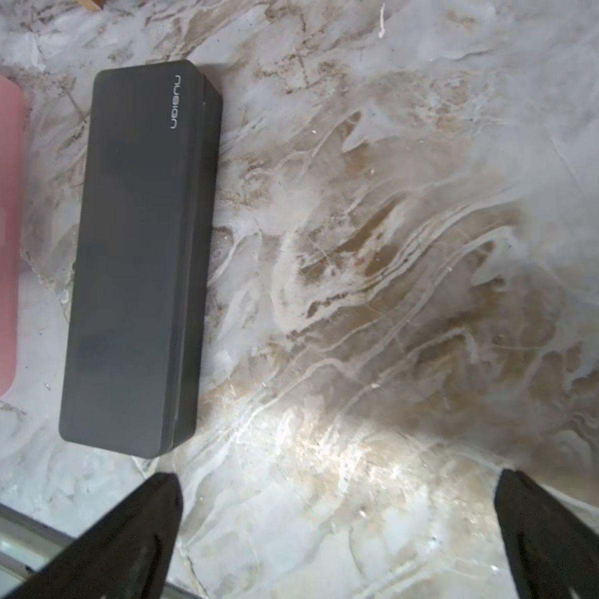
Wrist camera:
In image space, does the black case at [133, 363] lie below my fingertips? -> No.
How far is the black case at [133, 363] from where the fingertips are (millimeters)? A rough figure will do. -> 140 millimeters from the fingertips.
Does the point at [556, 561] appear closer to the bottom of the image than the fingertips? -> Yes.
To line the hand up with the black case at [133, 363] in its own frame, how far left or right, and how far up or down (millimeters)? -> Shift 111 millimeters to the left and 20 millimeters down.
